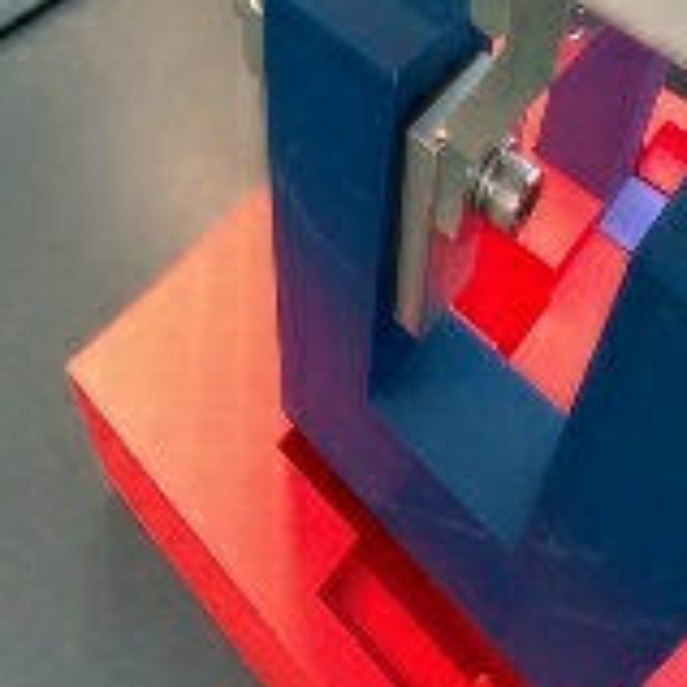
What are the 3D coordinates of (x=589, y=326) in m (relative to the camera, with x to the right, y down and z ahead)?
(0.084, -0.004, 0.231)

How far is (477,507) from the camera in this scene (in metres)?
0.15

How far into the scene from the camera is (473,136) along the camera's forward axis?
0.368 feet

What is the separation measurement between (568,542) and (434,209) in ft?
0.17

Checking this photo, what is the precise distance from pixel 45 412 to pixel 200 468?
103mm

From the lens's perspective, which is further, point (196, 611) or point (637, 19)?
point (196, 611)

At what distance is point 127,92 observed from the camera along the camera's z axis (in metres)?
0.35

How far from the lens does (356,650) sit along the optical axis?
0.17 metres

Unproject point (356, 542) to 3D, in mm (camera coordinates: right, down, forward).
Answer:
(4, 41, 184)

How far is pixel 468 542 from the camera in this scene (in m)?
0.15

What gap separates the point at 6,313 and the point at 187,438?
5.27 inches

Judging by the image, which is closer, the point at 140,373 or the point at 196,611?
the point at 140,373

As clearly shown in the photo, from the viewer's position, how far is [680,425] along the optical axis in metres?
0.10

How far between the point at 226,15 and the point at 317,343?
274 mm

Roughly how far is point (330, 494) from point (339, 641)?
0.04 meters

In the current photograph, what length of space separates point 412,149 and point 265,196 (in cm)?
13.3

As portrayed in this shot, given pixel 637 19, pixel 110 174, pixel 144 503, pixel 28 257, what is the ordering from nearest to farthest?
1. pixel 637 19
2. pixel 144 503
3. pixel 28 257
4. pixel 110 174

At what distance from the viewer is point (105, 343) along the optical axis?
0.21 meters

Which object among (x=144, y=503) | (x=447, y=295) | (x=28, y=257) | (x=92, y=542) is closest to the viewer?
(x=447, y=295)

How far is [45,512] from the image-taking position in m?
0.24

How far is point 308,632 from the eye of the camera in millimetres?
169

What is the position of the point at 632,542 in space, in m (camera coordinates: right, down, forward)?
(0.049, 0.026, 0.115)

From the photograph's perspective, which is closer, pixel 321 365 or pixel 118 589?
pixel 321 365
